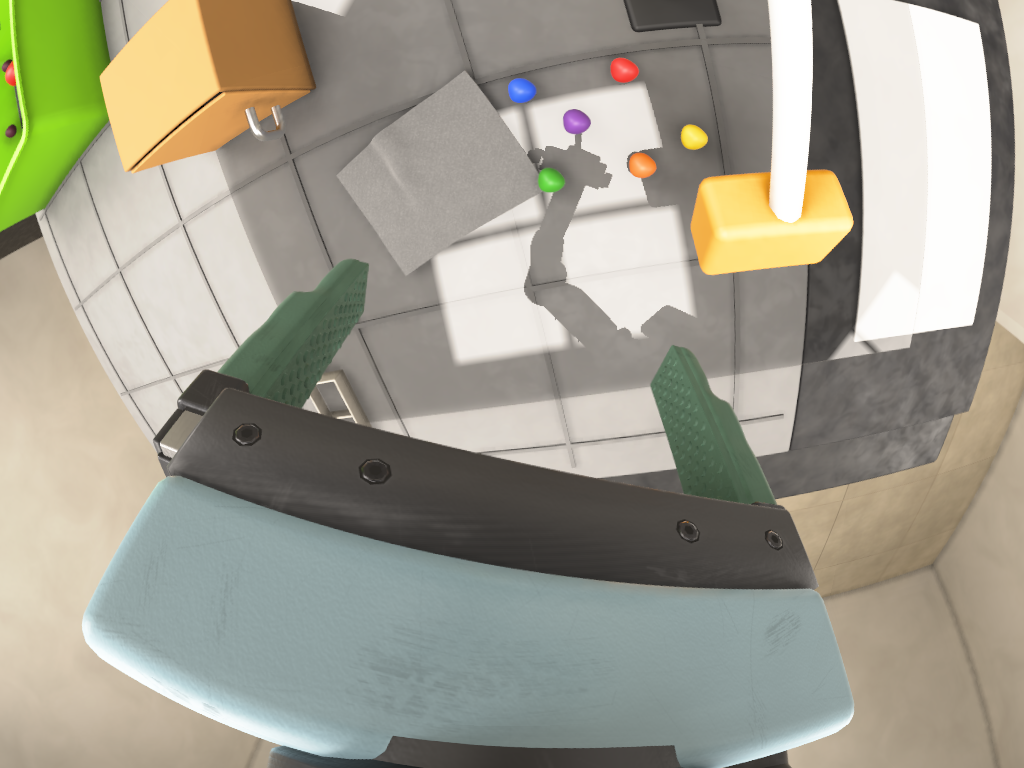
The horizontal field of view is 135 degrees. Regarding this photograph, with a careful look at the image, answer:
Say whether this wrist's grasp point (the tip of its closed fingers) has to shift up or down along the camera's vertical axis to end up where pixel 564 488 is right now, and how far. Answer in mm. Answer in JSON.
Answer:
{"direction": "down", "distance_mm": 37}

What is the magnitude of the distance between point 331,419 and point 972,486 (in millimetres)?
2927

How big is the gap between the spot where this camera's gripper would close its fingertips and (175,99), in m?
0.37

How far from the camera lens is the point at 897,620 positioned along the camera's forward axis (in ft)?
5.30

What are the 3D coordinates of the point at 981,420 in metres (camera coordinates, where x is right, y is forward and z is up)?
(2.188, 1.171, -0.170)

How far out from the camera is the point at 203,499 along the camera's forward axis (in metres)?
0.04

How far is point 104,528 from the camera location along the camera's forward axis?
4.853ft

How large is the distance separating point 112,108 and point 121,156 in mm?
54

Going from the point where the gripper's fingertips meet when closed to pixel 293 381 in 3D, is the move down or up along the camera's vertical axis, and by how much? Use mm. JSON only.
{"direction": "down", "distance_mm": 20}

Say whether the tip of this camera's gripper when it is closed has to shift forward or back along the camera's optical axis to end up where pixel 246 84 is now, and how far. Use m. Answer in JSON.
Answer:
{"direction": "forward", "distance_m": 0.104}

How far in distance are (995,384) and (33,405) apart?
14.613ft

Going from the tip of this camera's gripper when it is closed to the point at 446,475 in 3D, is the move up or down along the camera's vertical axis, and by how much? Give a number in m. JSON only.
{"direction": "down", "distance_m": 0.034}

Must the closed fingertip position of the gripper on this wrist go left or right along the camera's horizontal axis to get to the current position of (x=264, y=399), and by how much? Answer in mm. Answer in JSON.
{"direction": "left", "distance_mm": 43}

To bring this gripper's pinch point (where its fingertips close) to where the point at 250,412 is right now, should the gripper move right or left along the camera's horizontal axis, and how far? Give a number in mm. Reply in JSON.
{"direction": "left", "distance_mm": 44}

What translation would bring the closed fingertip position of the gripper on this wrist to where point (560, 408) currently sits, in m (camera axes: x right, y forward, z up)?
(0.057, 0.379, -0.050)

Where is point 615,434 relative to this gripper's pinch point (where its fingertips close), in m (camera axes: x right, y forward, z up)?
(0.130, 0.393, -0.085)

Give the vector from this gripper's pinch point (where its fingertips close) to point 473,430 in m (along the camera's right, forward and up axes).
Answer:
(-0.054, 0.423, -0.082)

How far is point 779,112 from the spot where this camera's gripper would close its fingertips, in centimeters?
17.6

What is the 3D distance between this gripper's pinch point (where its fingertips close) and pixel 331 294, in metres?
0.07

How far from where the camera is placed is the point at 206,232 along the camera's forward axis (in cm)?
45.9
